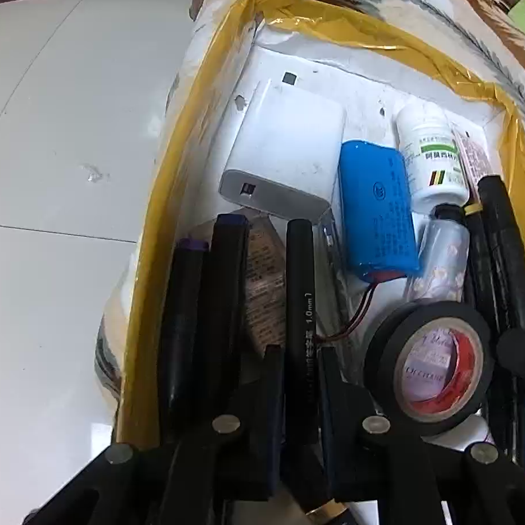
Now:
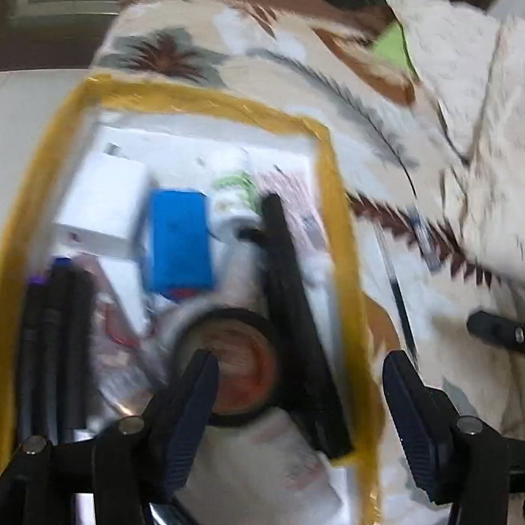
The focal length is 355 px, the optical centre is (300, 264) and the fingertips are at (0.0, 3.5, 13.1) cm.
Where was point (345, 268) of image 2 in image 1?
out of view
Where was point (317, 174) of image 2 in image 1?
[499, 151]
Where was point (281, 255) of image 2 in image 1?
[499, 246]
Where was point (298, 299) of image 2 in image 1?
[512, 299]
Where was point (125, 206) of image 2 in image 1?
[326, 157]
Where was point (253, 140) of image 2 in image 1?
[437, 97]
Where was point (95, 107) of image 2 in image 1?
[257, 23]
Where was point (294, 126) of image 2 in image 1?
[482, 91]
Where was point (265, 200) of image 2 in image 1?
[484, 179]
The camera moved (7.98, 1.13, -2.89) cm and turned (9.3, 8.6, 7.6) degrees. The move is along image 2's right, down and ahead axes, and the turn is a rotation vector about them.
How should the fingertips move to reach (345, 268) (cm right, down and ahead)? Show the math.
In image 1: out of view, so can't triangulate
Depth by eye ≈ 21.2 cm
Right of the camera = (x − centre x) × depth / focal length = (345 − 300) × 21.2 / 355 = 2.7 cm
Down from the camera = (y − centre y) × depth / focal length = (268 − 264) × 21.2 / 355 = 0.2 cm
Offset = (right, down, depth) − fingertips = (2.7, 0.2, 21.2) − (0.0, 3.5, 13.1) = (2.7, -3.3, 8.1) cm
Between the fingers? no
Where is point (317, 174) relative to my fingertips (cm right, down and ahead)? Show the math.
In image 1: (499, 151)
Lens distortion: too large to triangulate
Depth by eye ≈ 26.1 cm
Right of the camera ≈ 1.3 cm
Down from the camera ≈ -6.8 cm
Offset = (right, down, depth) − fingertips = (1.3, -6.8, 26.1) − (0.0, 3.5, 13.1) = (1.3, -10.3, 13.0) cm
Between the fingers? no
